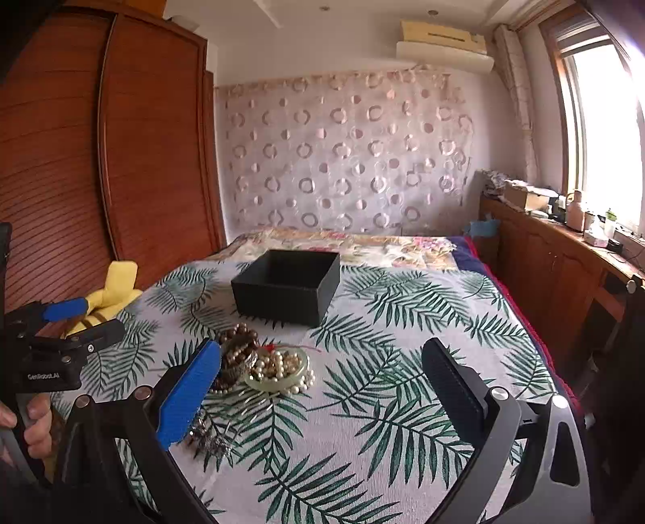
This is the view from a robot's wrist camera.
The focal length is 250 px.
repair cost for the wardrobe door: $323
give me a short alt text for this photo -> black gripper jaws reaching toward jewelry and an empty-looking box on a leaf-print bed.
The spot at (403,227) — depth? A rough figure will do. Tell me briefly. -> 2141mm.
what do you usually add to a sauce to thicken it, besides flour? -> cornstarch mixed with water
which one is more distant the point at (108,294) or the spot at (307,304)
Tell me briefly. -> Looks like the point at (108,294).
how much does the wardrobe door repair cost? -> the repair costs $323.
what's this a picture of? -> it's a bedroom seen from a gripper camera, with a black open box and a pile of bracelets and beads on a bed with a leafy cover.
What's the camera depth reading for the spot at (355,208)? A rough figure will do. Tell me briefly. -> About 2158mm.
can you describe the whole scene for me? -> a bed with a green and white leaf-print cover fills the middle of the room, with a black box and a heap of beads and bangles on it. there's a big reddish-brown wooden wardrobe on the left, and a wooden counter with odds and ends under a bright window on the right. dark gripper parts with blue pads show in the foreground, and a curtain with a ring pattern hangs at the back.
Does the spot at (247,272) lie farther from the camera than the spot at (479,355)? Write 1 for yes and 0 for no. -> 1
